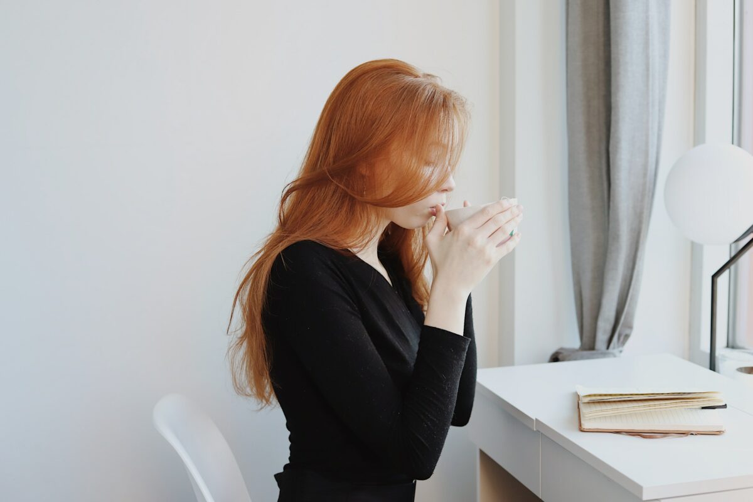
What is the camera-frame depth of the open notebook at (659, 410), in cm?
115.5
